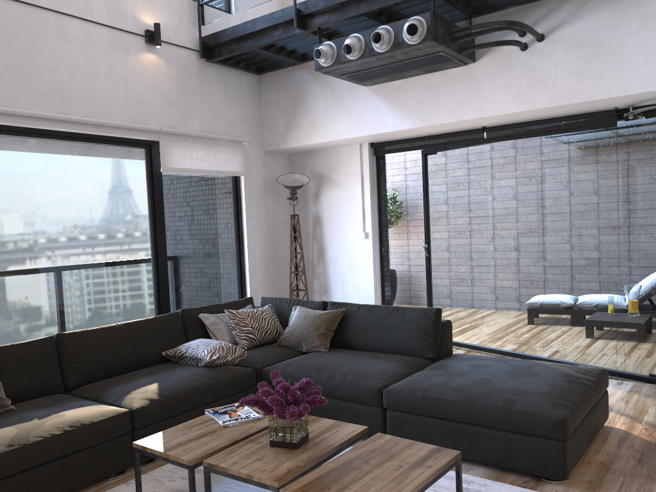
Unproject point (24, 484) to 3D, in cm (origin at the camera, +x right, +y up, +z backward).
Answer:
(-140, -106, -262)

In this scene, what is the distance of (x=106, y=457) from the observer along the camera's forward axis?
116 inches

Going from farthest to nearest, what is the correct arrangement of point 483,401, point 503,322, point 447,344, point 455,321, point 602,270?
1. point 455,321
2. point 503,322
3. point 602,270
4. point 447,344
5. point 483,401

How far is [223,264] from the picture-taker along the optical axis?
17.6 ft

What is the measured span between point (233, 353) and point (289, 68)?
9.40ft

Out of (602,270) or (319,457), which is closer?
(319,457)

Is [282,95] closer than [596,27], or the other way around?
[596,27]

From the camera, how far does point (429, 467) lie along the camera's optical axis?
2164 millimetres

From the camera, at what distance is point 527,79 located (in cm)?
409

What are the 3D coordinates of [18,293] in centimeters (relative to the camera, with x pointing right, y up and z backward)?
(-211, -26, -387)

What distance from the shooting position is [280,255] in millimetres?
5882

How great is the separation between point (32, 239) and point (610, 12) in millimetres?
4189

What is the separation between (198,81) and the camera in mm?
5016

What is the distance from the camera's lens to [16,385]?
3252 millimetres

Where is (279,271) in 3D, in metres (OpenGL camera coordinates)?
(-0.50, -0.17, -5.87)

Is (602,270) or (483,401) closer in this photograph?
(483,401)

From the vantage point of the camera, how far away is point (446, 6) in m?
4.20

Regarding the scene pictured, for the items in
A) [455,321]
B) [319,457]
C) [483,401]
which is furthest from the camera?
[455,321]

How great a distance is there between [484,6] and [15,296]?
391cm

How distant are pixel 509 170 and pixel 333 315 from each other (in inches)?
87.7

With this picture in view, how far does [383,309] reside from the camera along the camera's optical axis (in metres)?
4.14

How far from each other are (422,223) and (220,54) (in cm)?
457

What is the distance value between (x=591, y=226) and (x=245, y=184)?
309 cm
